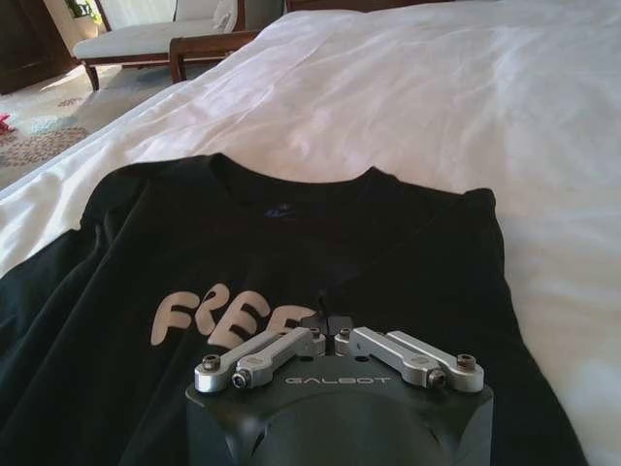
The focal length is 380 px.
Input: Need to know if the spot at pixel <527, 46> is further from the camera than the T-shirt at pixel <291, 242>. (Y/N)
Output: Y.
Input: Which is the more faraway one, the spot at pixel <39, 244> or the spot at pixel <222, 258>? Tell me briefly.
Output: It's the spot at pixel <39, 244>.
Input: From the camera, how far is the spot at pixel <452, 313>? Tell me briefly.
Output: I'd estimate 26.7 cm.
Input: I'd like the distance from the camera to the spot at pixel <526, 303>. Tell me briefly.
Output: Around 27.8 cm.
